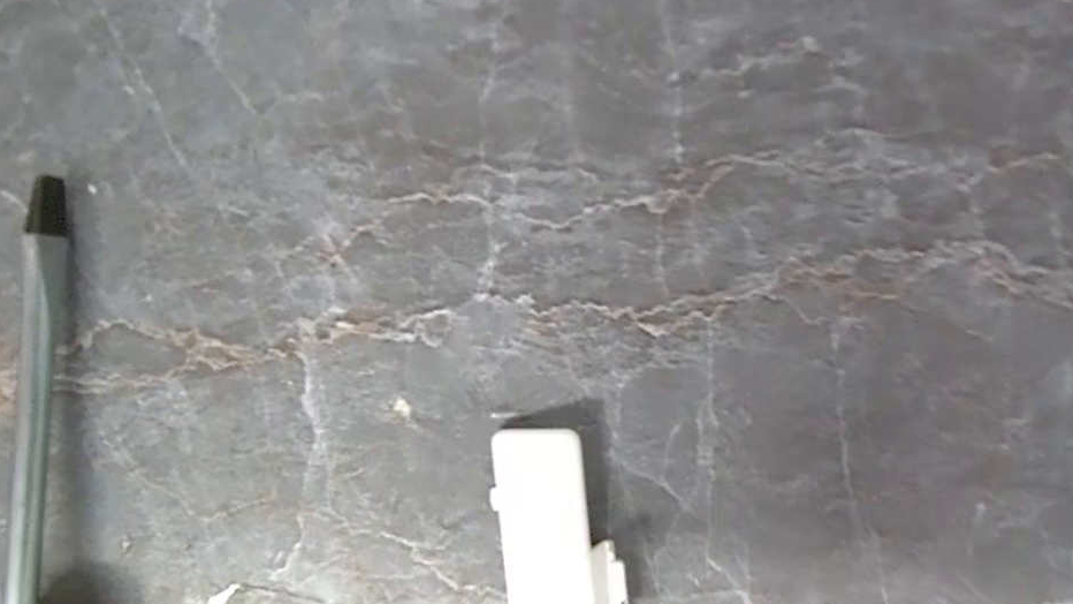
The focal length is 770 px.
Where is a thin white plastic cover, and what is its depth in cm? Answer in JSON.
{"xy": [564, 579], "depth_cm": 13.5}
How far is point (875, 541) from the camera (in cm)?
13.7
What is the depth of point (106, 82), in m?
0.130
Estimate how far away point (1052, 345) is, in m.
0.132
